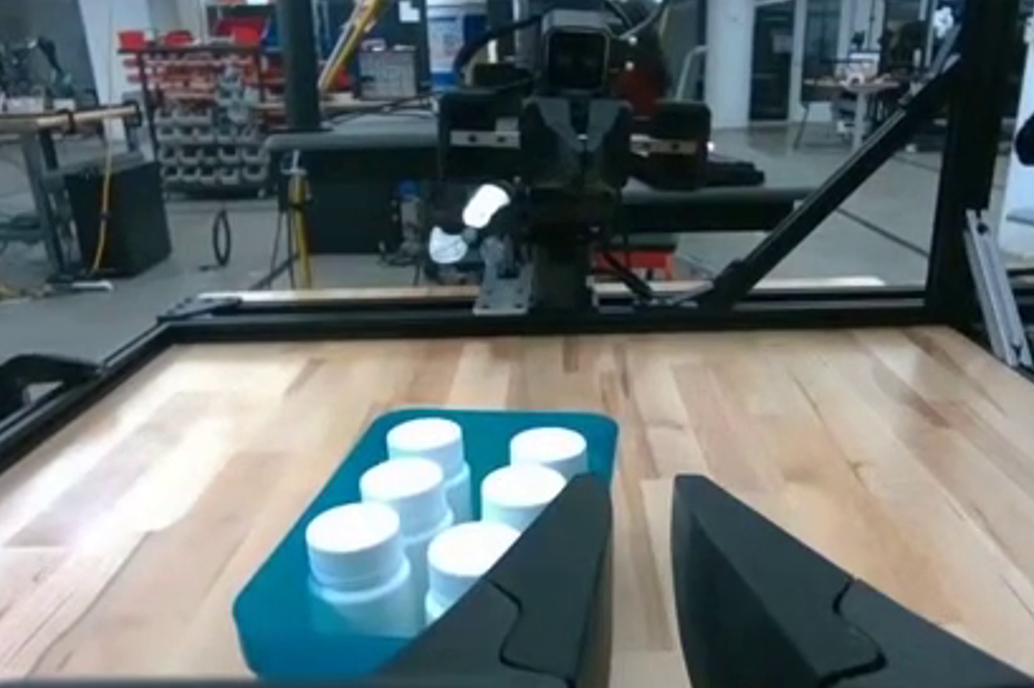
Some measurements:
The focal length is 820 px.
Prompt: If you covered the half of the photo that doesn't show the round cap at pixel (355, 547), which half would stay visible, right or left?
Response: Left

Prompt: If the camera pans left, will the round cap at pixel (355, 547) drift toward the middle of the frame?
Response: Yes

